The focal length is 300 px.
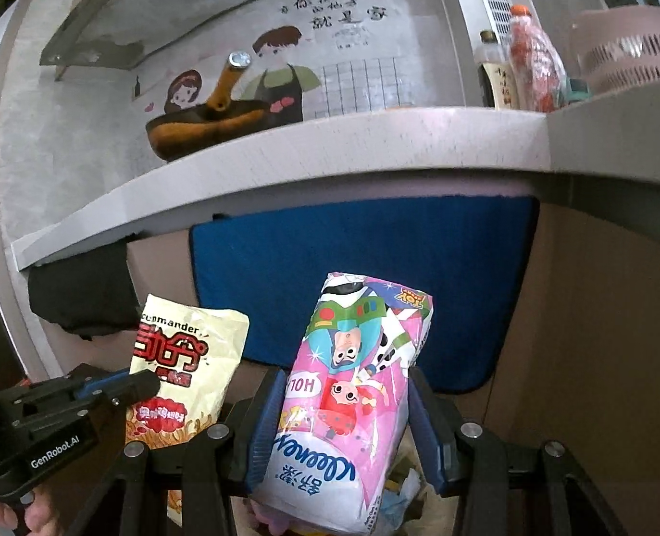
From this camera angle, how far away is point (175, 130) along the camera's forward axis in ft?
1.56

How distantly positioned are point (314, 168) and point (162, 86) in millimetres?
1096

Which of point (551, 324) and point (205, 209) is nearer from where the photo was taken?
point (551, 324)

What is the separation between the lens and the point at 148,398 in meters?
0.15

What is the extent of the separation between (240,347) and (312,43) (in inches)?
35.10

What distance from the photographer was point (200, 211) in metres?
0.33

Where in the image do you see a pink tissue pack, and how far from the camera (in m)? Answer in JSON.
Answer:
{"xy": [350, 404], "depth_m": 0.097}

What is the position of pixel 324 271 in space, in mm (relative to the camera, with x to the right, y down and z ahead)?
(-6, 4, 295)

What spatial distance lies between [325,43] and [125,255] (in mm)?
776

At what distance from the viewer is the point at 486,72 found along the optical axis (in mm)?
403

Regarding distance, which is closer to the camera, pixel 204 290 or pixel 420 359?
pixel 420 359

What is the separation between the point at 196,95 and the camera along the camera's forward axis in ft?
2.77

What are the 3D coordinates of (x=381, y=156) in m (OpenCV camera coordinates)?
(0.041, -0.093, 0.230)

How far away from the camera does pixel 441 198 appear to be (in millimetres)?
245

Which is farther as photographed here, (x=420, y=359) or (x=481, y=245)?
(x=420, y=359)

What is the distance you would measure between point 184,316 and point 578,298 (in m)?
0.31

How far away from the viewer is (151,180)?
11.72 inches

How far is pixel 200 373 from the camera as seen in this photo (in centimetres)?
17.5
